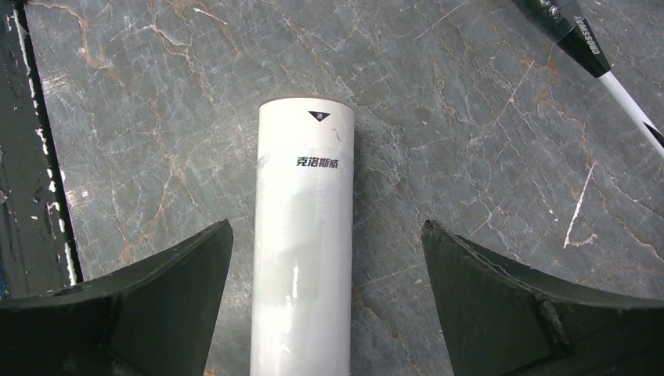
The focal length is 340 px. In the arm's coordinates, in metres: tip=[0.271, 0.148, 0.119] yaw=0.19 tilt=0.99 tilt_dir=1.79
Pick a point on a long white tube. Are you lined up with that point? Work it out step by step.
Long white tube: pixel (303, 246)
Going straight down, the gripper lands at: (332, 226)
Offset right in the picture: about -0.018 m
Offset up in the picture: about -0.012 m
Picture right, in the arm's axes = (cos(yaw), sin(yaw)) = (cos(0.19), sin(0.19)) = (0.982, 0.189)
Picture up, in the arm's axes = (-sin(yaw), cos(yaw)) = (-0.189, 0.982)
Move = offset right * picture right + offset up * picture up = -0.018 * (0.982, 0.189) + (-0.012) * (-0.189, 0.982) = (-0.015, -0.015) m
Target = tip + move = (0.271, 0.148) + (-0.015, -0.015) = (0.256, 0.133) m
Length of the move = sqrt((-0.015)^2 + (-0.015)^2) = 0.021 m
Lined up (within 0.02 m)? 0.021 >= 0.02, so no
